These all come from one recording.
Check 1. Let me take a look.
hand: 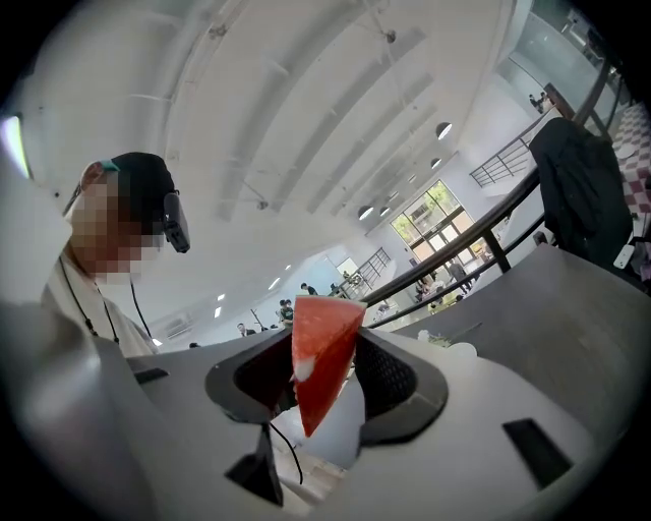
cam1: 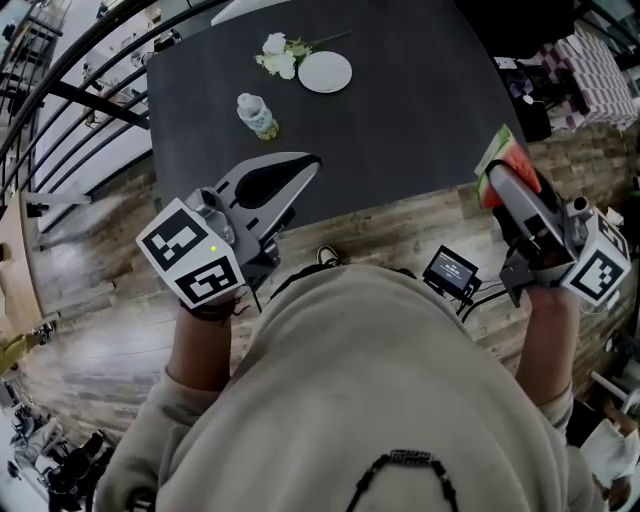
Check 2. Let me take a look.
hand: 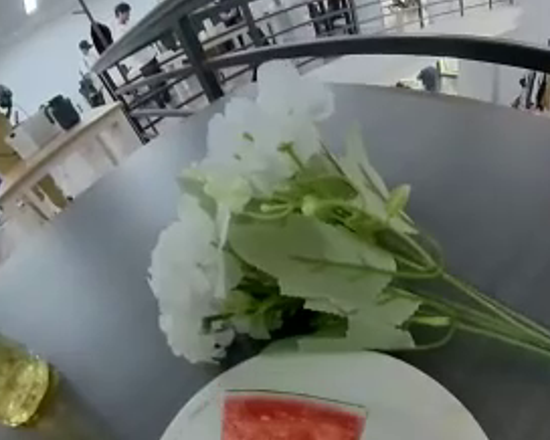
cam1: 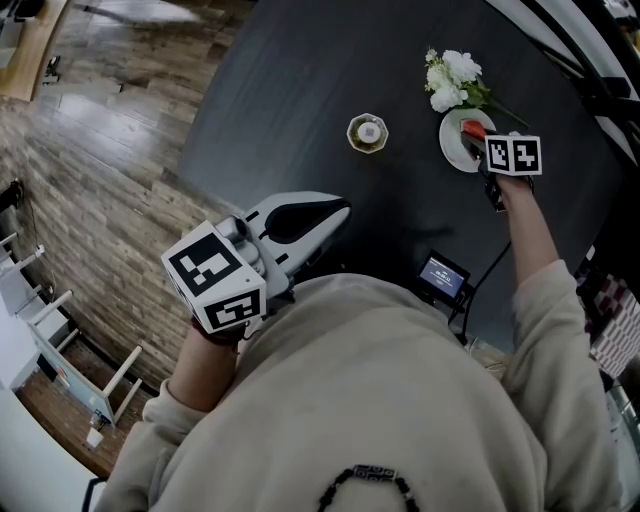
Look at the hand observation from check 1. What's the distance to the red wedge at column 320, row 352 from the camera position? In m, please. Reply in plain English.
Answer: 0.07 m or so.
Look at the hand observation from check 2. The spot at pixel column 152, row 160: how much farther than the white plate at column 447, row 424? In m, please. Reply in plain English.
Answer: The spot at pixel column 152, row 160 is 0.38 m farther back.
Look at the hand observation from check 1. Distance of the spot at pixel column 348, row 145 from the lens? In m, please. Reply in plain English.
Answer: The camera is 3.20 m from the spot at pixel column 348, row 145.
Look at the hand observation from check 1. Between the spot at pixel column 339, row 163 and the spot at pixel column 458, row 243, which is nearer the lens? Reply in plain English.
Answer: It's the spot at pixel column 458, row 243.
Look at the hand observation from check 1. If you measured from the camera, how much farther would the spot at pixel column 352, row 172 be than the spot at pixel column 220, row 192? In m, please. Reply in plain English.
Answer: My estimate is 1.89 m.
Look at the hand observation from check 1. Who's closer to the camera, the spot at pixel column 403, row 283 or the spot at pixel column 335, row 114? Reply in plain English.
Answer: The spot at pixel column 403, row 283.
